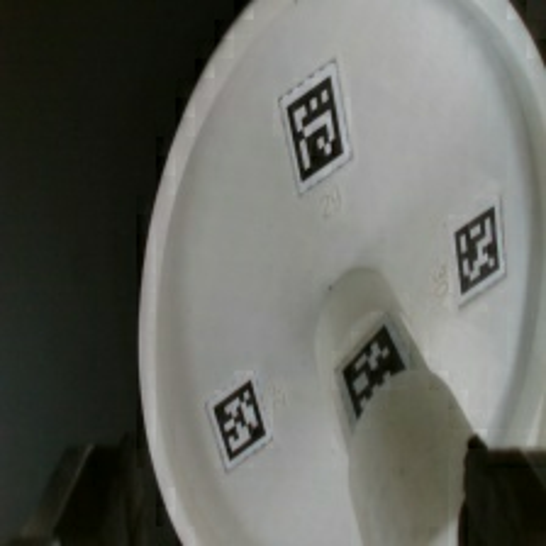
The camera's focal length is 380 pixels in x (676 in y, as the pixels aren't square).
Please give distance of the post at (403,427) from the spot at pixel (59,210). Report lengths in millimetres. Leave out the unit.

143

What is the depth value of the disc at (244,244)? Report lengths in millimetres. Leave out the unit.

175

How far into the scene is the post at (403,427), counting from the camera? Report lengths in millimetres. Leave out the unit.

114

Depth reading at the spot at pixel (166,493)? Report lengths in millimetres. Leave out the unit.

177

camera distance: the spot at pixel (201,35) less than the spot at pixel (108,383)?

yes

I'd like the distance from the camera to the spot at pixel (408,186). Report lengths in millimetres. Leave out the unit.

178

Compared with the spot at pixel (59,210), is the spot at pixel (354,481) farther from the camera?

no

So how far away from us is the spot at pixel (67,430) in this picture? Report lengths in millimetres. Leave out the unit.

184

